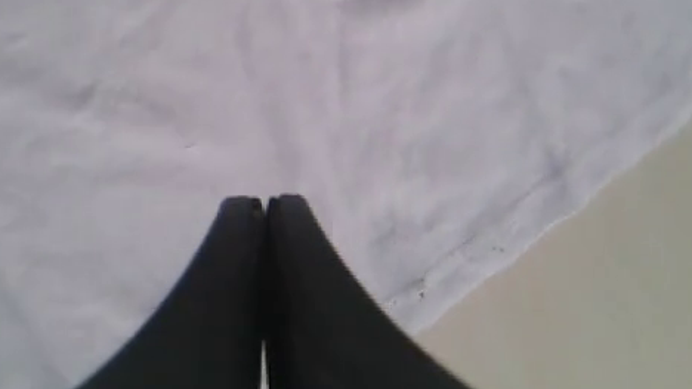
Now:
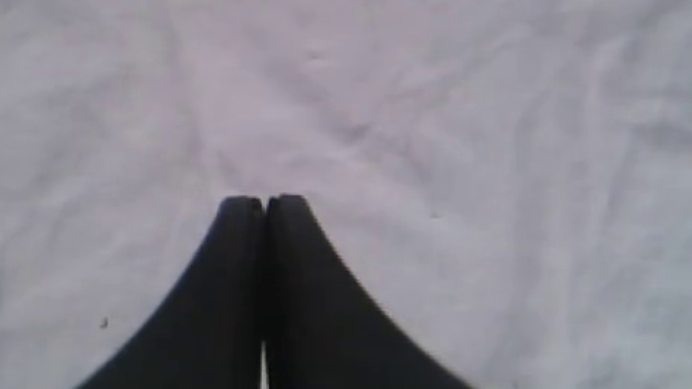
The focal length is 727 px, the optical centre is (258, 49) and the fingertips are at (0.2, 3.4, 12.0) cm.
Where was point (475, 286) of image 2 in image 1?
[248, 193]
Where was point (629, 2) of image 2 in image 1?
out of view
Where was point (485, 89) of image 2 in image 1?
[194, 15]
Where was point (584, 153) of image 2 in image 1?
[304, 42]
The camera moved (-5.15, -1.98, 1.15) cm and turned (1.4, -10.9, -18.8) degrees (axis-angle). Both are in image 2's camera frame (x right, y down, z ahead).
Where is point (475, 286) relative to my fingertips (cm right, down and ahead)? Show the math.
In image 1: (248, 193)
Lens distortion: small
Without the rotation = (248, 193) rotated by (-1.4, 10.9, 18.8) degrees = (335, 224)
Disparity in x = 335 - 475 = -140 px
Pixels from centre = 335 - 258 = 77 px
Depth = (focal length * move right - pixels from centre * move ahead) / disparity = (727 * (-5.15) - 77 * 1.15) / (-140) = (-3744.05 - 88.55) / (-140) = -3832.6 / (-140) = 27.4 cm
Right of the camera ≈ 8.1 cm
Down from the camera ≈ 8.8 cm
From the fingertips = (right, down, depth) - fingertips = (8.1, 8.8, 27.4) - (0.2, 3.4, 12.0) = (7.9, 5.4, 15.4) cm
Between the fingers? no
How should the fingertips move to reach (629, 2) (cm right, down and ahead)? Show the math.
In image 1: out of view, so can't triangulate
Depth by eye ≈ 26.9 cm
Right of the camera ≈ 13.5 cm
Down from the camera ≈ -1.7 cm
From the fingertips = (right, down, depth) - fingertips = (13.5, -1.7, 26.9) - (0.2, 3.4, 12.0) = (13.3, -5.1, 14.9) cm
Between the fingers? no
